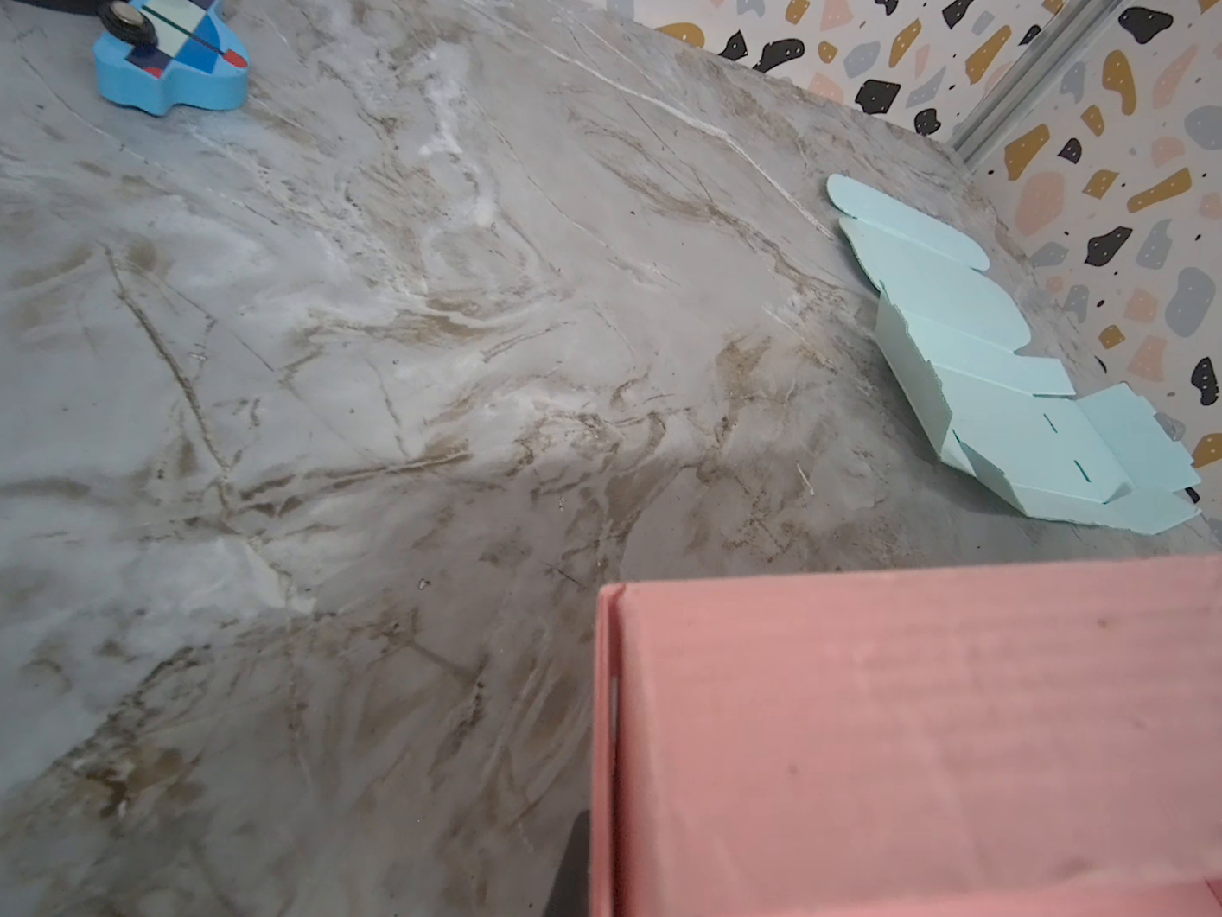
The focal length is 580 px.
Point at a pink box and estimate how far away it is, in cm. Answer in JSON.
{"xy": [1034, 785], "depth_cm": 5.8}
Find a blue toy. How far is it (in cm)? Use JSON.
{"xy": [170, 54], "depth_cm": 22.9}
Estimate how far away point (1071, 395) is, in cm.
49.5
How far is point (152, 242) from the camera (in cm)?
21.1
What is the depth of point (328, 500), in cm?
19.9
